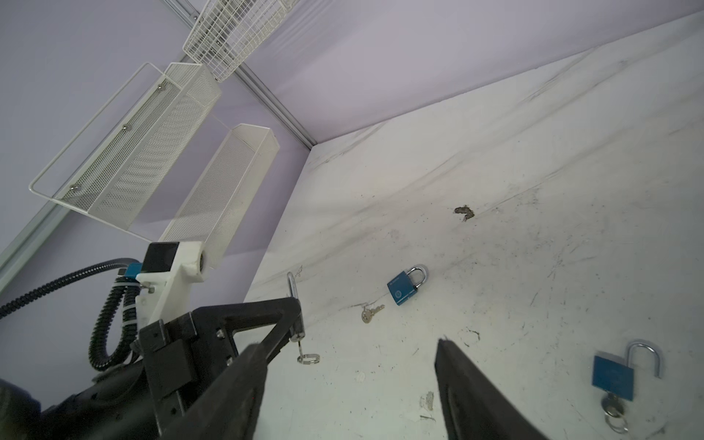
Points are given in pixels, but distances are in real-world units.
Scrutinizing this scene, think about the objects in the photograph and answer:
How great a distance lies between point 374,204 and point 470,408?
45.7 cm

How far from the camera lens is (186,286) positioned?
22.6 cm

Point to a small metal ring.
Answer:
[308, 358]

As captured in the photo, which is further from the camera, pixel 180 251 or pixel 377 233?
pixel 377 233

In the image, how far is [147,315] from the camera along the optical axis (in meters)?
0.195

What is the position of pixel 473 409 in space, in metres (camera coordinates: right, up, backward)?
(0.035, -0.051, -0.068)

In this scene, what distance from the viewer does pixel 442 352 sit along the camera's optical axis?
89mm

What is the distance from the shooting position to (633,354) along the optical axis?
221mm

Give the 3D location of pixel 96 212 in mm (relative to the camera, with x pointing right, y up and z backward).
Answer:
(-383, 0, -377)

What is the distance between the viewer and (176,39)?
1.957ft

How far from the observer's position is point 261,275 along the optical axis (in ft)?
2.149

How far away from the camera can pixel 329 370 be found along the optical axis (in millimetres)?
396

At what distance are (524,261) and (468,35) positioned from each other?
393 millimetres

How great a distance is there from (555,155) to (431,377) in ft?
1.076

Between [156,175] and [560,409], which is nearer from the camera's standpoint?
[560,409]

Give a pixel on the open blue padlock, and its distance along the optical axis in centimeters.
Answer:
(613, 377), 21.5 centimeters

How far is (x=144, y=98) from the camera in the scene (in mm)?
532

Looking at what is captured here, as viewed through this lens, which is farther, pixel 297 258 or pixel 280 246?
pixel 280 246

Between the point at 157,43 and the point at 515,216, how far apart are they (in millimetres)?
795
